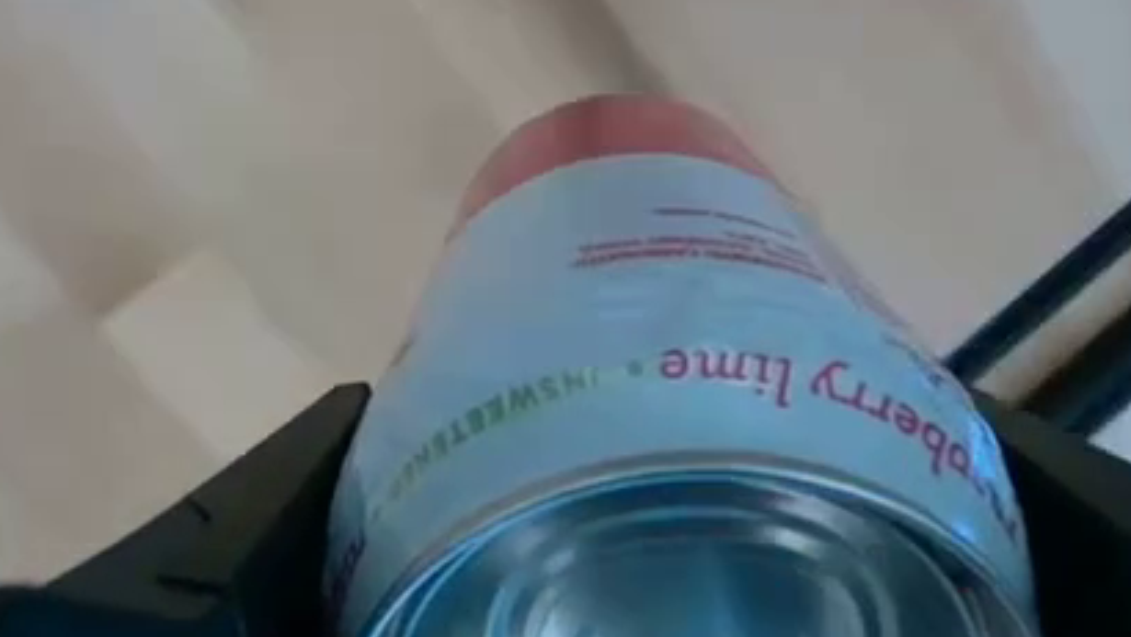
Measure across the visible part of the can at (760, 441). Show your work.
Real size ≈ 5.4 cm
Edges: (357, 441), (994, 441)
Size in pixels = 994 − 357 = 637 px
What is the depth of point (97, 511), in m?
0.281
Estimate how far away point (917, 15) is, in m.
0.273
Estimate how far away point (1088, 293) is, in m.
0.305
